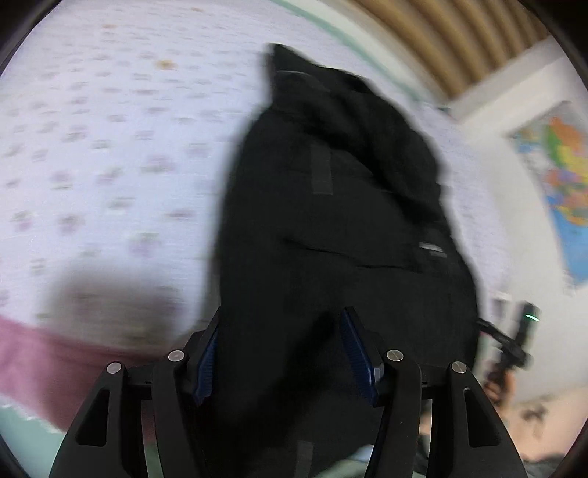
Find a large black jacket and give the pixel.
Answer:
(331, 228)

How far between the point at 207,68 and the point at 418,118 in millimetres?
991

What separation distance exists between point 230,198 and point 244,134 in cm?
7.7

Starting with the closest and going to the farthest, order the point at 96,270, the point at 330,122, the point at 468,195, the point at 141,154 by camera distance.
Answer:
1. the point at 96,270
2. the point at 141,154
3. the point at 330,122
4. the point at 468,195

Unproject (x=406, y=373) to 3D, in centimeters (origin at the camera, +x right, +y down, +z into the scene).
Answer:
(4.0, 4.2, 6.3)

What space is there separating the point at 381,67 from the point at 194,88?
1.037 m

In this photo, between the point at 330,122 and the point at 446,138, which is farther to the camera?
the point at 446,138

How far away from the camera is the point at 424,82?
0.787 m

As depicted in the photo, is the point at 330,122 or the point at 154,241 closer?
the point at 154,241

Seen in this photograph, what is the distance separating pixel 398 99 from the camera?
28.53 inches

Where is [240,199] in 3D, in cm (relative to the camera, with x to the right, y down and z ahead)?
(-3.4, -3.6, 15.2)

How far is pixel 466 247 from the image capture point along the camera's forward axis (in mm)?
551

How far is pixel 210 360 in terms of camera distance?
81 mm

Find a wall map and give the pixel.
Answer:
[551,176]

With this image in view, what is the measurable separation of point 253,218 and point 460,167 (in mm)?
970

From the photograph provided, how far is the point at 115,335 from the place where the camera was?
0.092m

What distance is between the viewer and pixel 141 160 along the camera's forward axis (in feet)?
0.420

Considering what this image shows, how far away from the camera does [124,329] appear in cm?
9.6

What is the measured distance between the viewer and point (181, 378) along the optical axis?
65 millimetres
